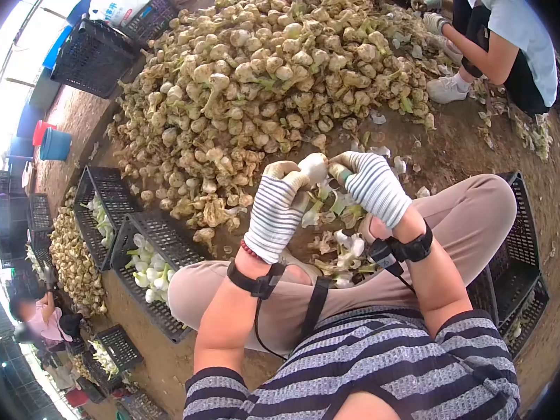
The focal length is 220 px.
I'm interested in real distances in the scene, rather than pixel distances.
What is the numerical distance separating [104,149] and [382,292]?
58.12 inches

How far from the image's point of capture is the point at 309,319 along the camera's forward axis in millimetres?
374

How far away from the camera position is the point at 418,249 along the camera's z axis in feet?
0.80

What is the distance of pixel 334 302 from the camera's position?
0.39 metres

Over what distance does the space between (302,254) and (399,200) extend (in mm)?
504

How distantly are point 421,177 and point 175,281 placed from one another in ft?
2.56

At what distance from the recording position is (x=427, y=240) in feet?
0.79

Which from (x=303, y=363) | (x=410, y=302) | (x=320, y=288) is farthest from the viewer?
(x=320, y=288)

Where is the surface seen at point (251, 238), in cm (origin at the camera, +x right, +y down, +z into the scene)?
(-4.1, 4.2, 31.0)

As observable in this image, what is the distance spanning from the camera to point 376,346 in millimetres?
198

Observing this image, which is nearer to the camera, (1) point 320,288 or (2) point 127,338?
(1) point 320,288

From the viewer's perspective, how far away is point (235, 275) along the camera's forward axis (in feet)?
1.01

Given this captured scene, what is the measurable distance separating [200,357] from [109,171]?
1.02m

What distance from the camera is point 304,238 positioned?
0.71 m

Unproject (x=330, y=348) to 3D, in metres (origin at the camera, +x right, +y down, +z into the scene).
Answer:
(0.070, 0.188, 0.242)

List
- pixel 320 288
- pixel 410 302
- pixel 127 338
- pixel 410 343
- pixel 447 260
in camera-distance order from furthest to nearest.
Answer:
pixel 127 338, pixel 320 288, pixel 410 302, pixel 447 260, pixel 410 343

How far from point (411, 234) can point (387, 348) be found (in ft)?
0.48

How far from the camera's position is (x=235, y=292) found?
30.2cm

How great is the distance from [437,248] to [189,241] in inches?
32.05

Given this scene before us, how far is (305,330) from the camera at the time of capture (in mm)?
367

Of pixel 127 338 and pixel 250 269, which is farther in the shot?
pixel 127 338

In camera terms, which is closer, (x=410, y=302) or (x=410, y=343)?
(x=410, y=343)

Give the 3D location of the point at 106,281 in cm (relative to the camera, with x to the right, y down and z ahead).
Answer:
(-115.1, 47.6, 101.8)
